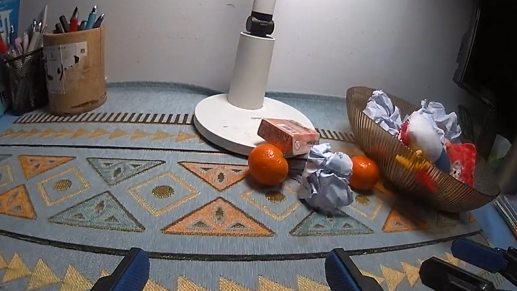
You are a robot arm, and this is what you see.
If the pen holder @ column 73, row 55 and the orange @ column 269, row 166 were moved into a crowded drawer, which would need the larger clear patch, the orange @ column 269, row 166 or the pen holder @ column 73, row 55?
The pen holder

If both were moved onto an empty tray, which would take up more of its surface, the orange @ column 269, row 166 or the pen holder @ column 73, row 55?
The pen holder

